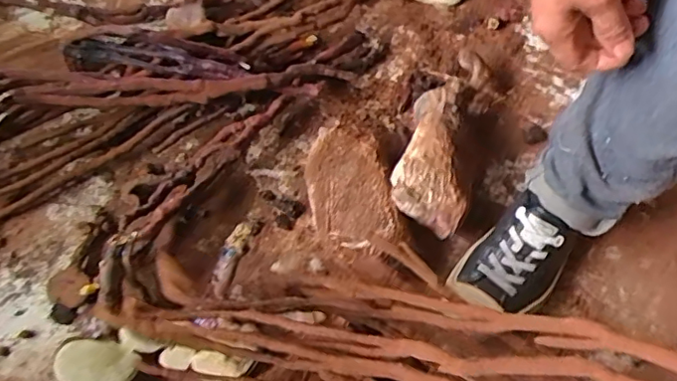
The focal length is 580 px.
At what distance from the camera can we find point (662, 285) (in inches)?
25.37

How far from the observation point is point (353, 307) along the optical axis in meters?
0.507

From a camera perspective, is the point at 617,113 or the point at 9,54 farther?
the point at 9,54

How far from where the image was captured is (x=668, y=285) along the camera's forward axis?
644 mm

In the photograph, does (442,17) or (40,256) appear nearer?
(40,256)

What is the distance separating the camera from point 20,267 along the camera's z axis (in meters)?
0.631

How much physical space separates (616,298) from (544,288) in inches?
3.83

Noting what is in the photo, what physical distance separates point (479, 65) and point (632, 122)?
27.7 centimetres

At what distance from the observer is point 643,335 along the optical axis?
0.620m

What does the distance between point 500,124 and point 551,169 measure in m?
0.183

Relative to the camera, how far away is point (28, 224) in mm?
654

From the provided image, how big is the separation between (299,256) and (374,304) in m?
0.167

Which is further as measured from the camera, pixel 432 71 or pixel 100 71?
pixel 432 71

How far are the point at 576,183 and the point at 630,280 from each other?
0.198 meters

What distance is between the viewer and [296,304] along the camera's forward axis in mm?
510

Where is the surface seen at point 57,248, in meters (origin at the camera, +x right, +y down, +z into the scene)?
(-0.312, 0.064, 0.648)

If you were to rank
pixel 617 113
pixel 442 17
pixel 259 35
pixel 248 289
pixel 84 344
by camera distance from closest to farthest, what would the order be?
pixel 617 113
pixel 84 344
pixel 248 289
pixel 259 35
pixel 442 17

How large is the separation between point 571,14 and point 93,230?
518mm

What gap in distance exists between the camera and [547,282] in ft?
1.992

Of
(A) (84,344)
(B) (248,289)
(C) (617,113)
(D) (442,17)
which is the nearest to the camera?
(C) (617,113)

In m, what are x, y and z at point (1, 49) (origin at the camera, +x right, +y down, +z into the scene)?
(-0.438, -0.183, 0.765)

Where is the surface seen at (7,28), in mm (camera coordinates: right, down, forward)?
(-437, -214, 777)

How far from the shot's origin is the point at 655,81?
433 mm
